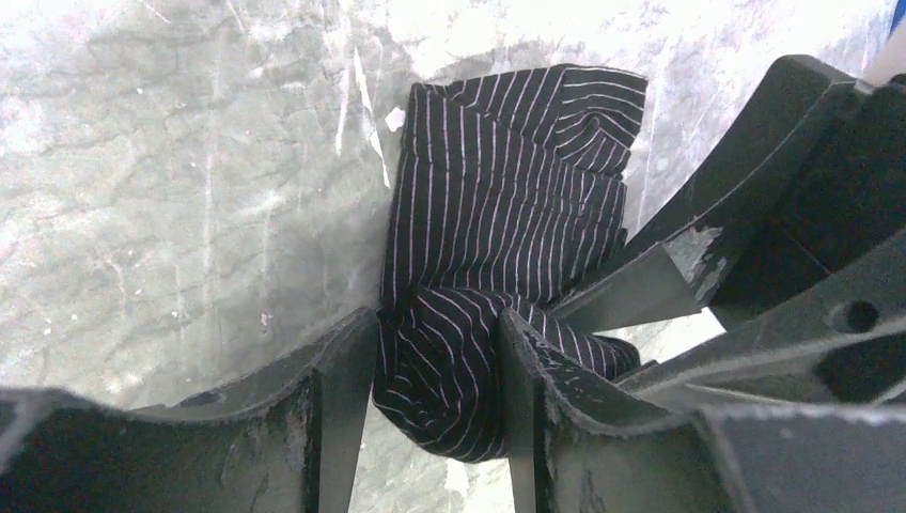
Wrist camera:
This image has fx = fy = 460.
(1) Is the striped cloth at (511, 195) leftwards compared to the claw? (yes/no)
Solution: no
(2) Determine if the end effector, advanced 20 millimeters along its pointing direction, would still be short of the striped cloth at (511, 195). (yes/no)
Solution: yes
